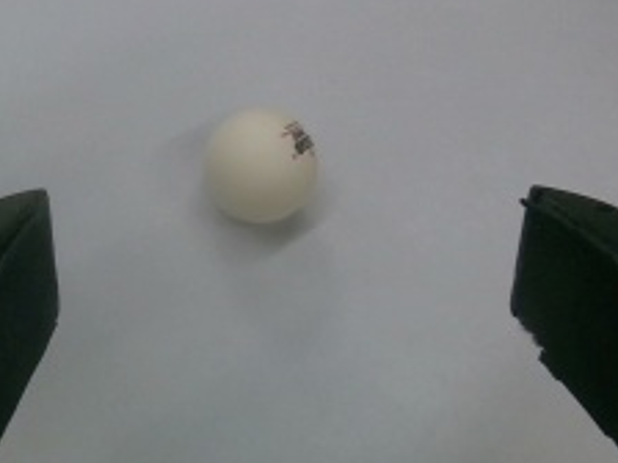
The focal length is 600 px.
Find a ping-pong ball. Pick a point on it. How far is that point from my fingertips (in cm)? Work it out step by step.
Where the fingertips would meet: at (277, 224), depth ≈ 11.4 cm
Ping-pong ball: at (260, 150), depth ≈ 19.3 cm
Forward = object depth − fingertip depth = 19.3 − 11.4 = 7.9 cm
Right of the fingertips ≈ 0.1 cm
Down from the fingertips ≈ -1.9 cm
Straight-line distance = √(forward² + right² + down²) = √(7.9² + 0.1² + (-1.9)²) = 8.1 cm
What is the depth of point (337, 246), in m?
0.22
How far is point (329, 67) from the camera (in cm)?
26.8
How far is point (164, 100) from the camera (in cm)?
24.6
